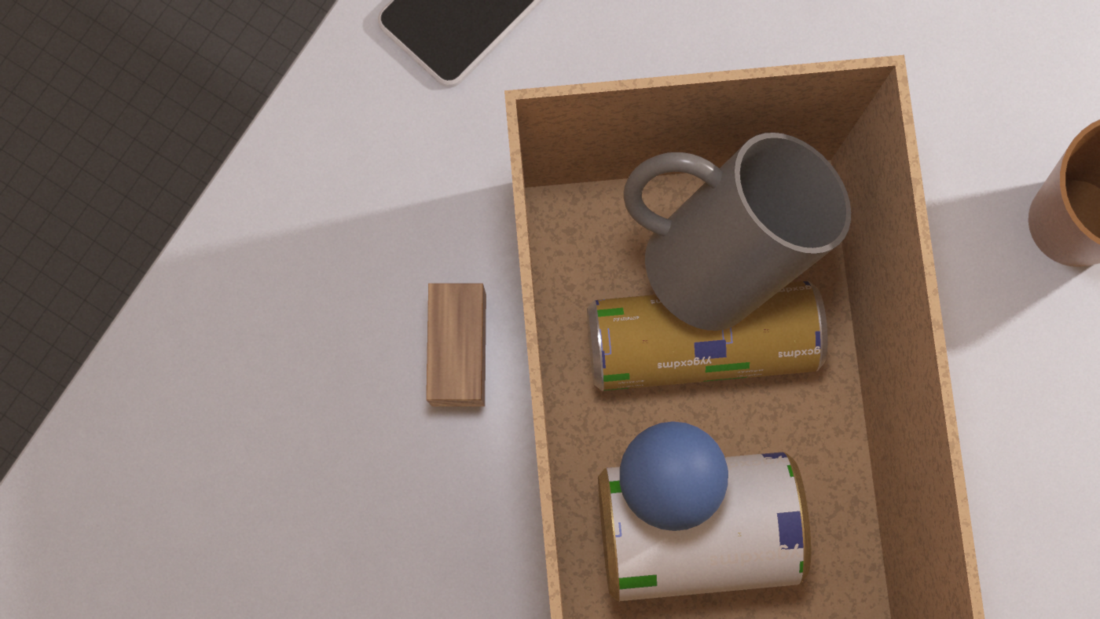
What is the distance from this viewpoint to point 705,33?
0.87m

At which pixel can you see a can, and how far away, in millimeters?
[694, 354], 777 millimeters

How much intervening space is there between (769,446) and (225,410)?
32.6 centimetres

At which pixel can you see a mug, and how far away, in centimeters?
(723, 236), 69.8 centimeters

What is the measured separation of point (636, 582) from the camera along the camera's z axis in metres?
0.74

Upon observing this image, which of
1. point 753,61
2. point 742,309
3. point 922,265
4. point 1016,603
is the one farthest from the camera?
point 753,61

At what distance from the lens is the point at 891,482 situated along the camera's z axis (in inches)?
30.26

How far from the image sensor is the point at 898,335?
725mm

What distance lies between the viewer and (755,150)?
0.72 m

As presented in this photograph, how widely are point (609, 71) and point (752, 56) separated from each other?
90 mm

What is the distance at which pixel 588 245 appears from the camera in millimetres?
840

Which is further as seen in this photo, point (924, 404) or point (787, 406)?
point (787, 406)

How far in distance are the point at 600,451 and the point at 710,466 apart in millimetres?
131

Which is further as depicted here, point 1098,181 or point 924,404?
point 1098,181

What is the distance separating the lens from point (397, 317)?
0.84 metres

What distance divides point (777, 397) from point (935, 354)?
173 millimetres

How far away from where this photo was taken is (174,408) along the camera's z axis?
32.58 inches

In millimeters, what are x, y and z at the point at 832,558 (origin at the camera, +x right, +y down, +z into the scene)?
(166, 146, 805)

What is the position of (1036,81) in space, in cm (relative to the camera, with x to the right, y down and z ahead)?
(30.4, -14.3, 85.8)
